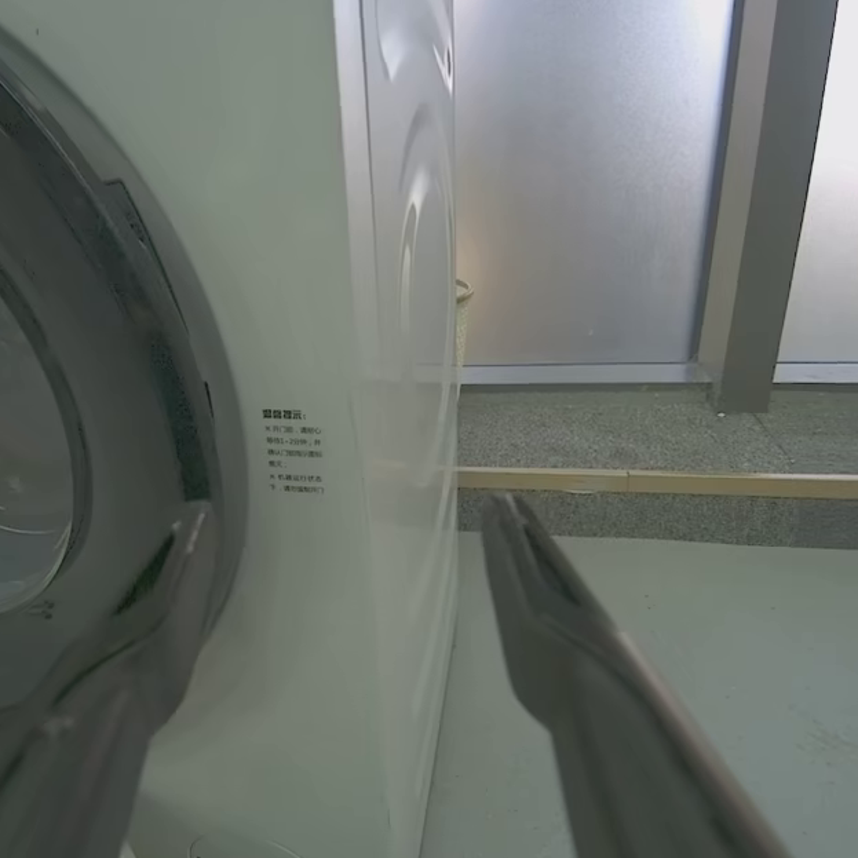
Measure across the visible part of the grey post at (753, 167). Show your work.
Real size ≈ 13.1 cm
Endpoints: (720, 164), (810, 174)
Size in the image = √((810 − 720)² + (174 − 164)²) = 91 px
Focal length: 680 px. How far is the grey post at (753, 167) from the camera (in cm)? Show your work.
Distance = focal length × real size ÷ size in the image = 680 × 13.1 ÷ 91 = 97.9 cm
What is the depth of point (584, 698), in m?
0.07
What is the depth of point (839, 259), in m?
1.11
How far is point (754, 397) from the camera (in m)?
1.14
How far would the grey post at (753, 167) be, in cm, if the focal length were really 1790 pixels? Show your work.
Distance = focal length × real size ÷ size in the image = 1790 × 13.1 ÷ 91 = 257.7 cm
